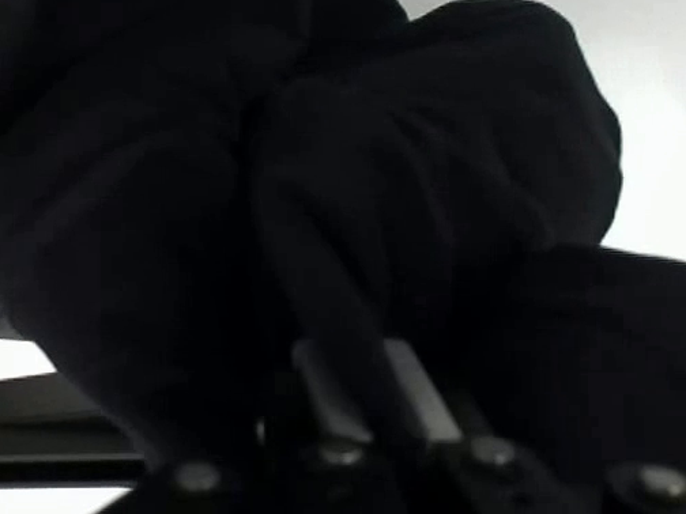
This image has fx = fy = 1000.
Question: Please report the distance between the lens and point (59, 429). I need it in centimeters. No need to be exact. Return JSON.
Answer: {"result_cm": 43}

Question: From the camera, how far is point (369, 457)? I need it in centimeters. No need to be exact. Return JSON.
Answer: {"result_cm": 13}

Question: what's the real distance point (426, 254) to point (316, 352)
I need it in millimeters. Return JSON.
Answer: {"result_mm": 32}

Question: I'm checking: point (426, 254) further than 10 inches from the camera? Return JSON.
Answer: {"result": false}

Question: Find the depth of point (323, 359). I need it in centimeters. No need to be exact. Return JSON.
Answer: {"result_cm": 16}

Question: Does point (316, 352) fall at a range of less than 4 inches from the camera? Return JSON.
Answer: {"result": false}

